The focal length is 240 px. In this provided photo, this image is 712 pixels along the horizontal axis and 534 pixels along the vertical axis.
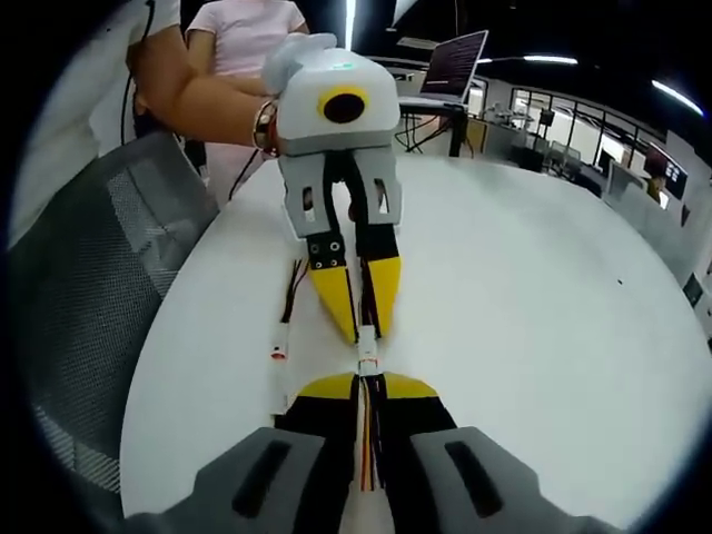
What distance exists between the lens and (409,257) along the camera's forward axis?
22.3 cm

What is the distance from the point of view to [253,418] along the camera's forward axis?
109mm

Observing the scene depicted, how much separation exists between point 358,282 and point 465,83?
1.850 feet

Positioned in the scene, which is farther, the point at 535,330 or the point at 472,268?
the point at 472,268

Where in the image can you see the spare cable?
(282, 337)

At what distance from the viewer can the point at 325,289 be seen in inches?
5.42

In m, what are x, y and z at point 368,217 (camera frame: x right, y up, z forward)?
(0.003, 0.034, 0.147)

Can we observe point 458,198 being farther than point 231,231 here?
Yes

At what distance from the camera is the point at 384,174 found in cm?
15.2

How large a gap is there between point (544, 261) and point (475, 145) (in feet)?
14.311

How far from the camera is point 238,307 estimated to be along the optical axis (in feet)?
0.566

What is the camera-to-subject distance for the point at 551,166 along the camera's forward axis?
313.0cm

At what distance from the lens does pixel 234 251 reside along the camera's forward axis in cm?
22.8

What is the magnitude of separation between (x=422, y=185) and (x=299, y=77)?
312 mm

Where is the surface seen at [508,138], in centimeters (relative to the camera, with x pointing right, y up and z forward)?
(274.4, 249.4, 329.9)

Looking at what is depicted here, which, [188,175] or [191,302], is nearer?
[191,302]

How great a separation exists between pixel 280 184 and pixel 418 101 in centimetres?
38.7

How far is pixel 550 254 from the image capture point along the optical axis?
0.238m

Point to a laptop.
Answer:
[451, 69]
